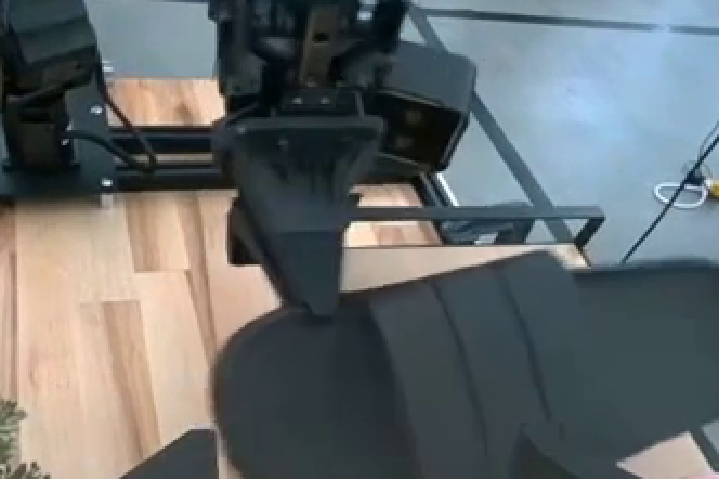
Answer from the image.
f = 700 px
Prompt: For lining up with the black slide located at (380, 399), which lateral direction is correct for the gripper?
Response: Right

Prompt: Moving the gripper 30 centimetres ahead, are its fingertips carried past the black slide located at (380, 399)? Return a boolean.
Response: True

